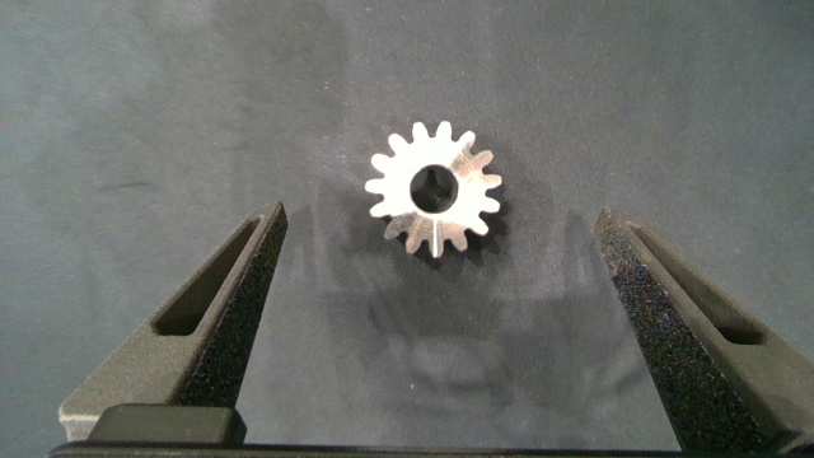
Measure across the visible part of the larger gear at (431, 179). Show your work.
True span ≈ 3.8 cm
Edge pixels: (416, 122), (447, 238)
Apparent span = sqrt((447 - 416)^2 + (238 - 122)^2) = 120 px
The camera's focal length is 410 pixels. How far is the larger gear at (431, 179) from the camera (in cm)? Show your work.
Distance from the camera = focal length * true span / apparent span = 410 * 3.8 / 120 = 13.0 cm
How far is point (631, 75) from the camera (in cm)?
15.4
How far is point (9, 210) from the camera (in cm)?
15.4
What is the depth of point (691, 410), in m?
0.081
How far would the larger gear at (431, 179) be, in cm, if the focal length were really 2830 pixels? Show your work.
Distance from the camera = focal length * true span / apparent span = 2830 * 3.8 / 120 = 89.6 cm
